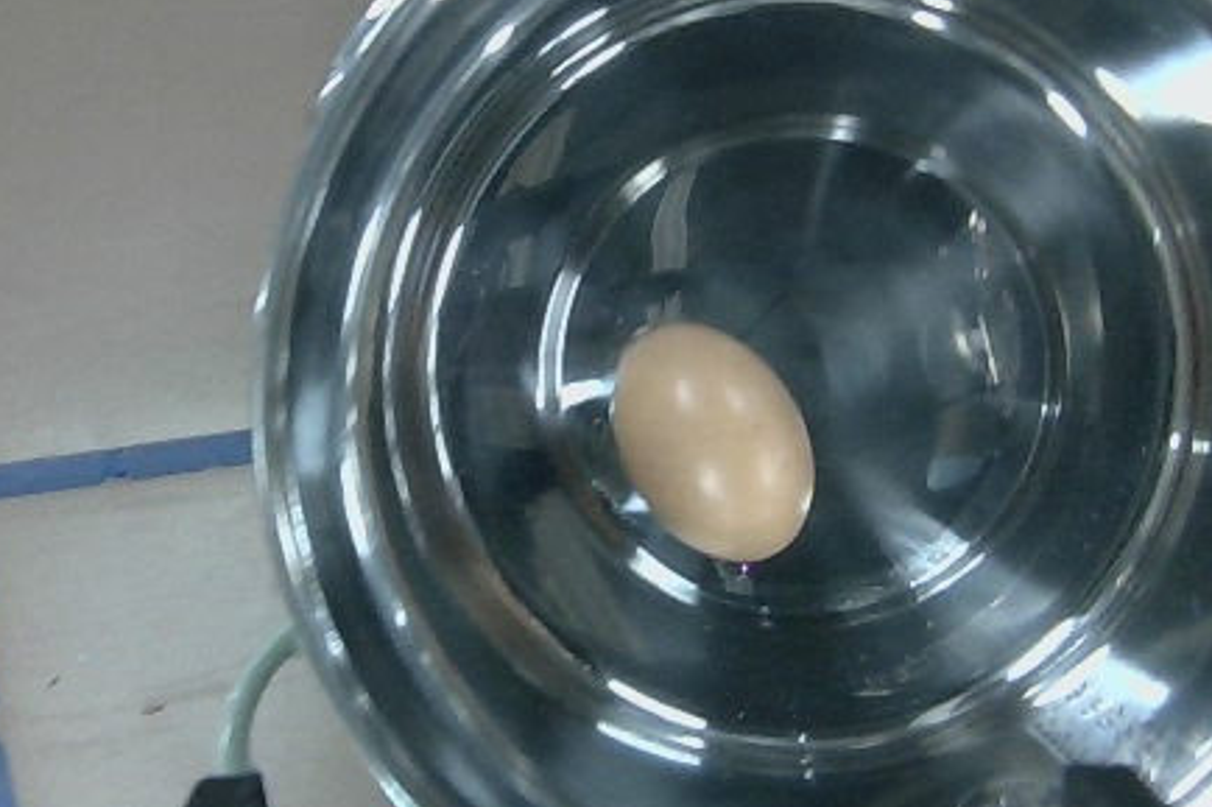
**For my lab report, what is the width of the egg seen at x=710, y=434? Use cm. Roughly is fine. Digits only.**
4

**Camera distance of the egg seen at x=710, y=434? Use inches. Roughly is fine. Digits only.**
12

